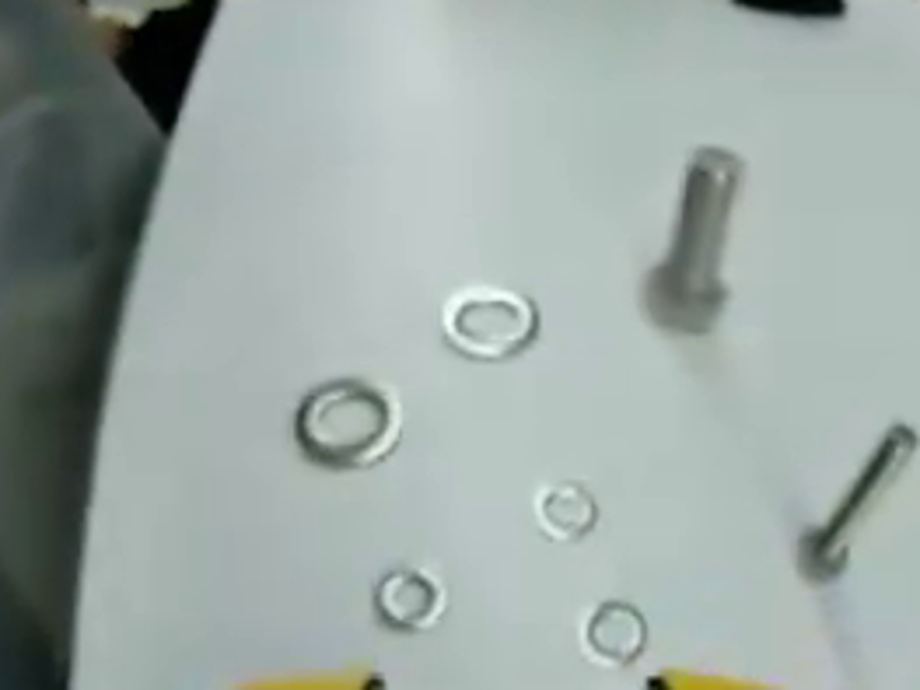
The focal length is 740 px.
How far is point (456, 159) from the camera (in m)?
0.355
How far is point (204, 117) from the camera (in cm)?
39.3
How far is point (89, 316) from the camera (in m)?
0.288
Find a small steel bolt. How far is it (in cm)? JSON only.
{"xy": [687, 295], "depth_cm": 26.9}
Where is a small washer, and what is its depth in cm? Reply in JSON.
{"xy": [484, 320], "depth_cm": 27.6}
